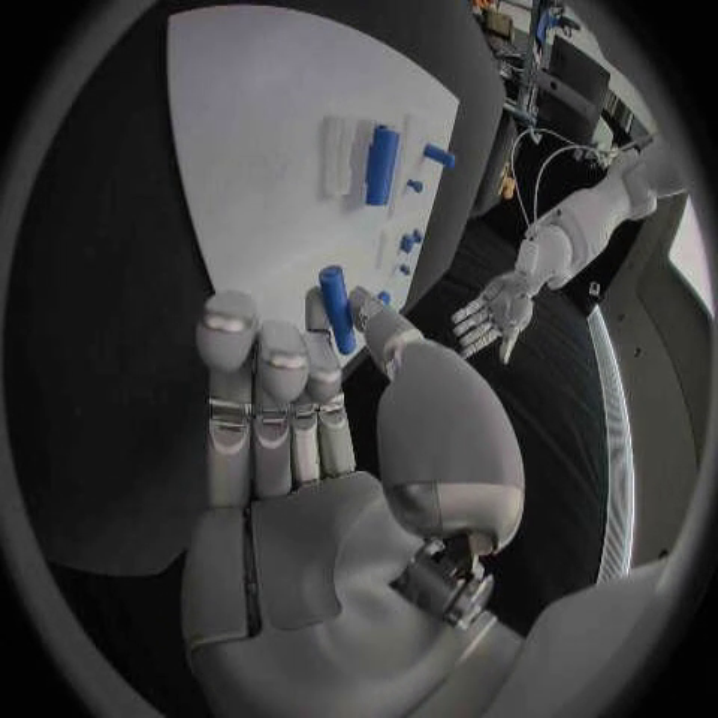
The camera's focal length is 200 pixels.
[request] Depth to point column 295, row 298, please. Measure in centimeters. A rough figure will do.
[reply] 20
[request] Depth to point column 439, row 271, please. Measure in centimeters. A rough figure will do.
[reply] 67
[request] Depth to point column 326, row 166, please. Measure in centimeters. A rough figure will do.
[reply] 15
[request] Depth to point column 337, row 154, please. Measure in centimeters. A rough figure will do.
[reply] 14
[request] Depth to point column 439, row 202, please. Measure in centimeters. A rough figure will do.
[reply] 36
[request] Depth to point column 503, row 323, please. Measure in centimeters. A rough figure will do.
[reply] 28
